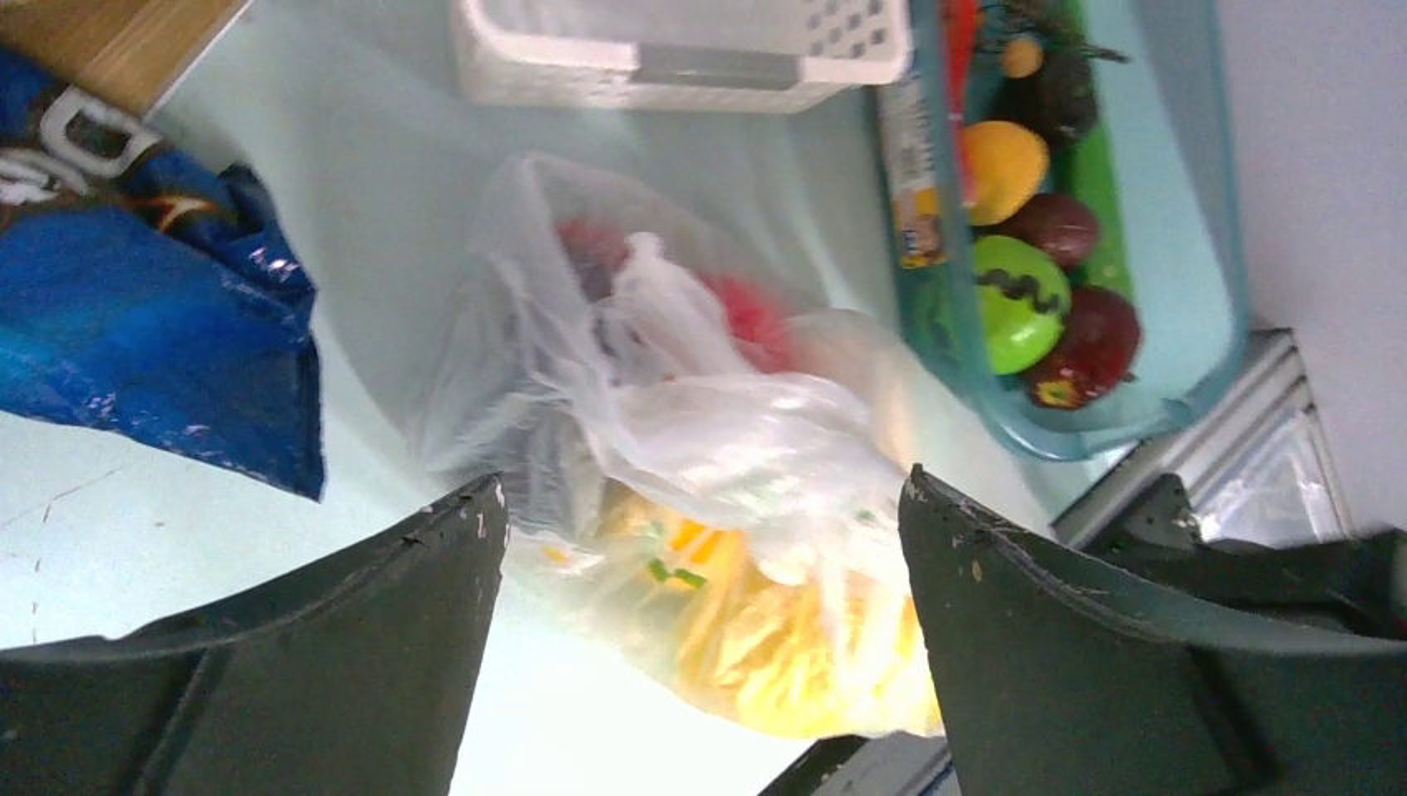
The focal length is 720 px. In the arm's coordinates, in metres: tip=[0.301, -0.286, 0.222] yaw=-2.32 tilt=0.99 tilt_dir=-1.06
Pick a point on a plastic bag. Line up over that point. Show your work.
Plastic bag: at (705, 481)
Spot straight below the gripper: (600, 472)
Offset right in the image ≈ 0.028 m
Offset up in the image ≈ -0.002 m
Image right, in the arm's axes = (cos(yaw), sin(yaw)) = (cos(-2.32), sin(-2.32)) = (-0.681, -0.732)
Image up, in the arm's axes = (-sin(yaw), cos(yaw)) = (0.732, -0.681)
Move = offset right × image right + offset up × image up = 0.028 × (-0.681, -0.732) + (-0.002) × (0.732, -0.681) = (-0.021, -0.019) m
Target = tip + move = (0.301, -0.286) + (-0.021, -0.019) = (0.280, -0.305) m
Distance to move = √((-0.021)² + (-0.019)²) = 0.028 m
Lined up before moving (within 0.02 m)? 0.028 ≥ 0.02, so no
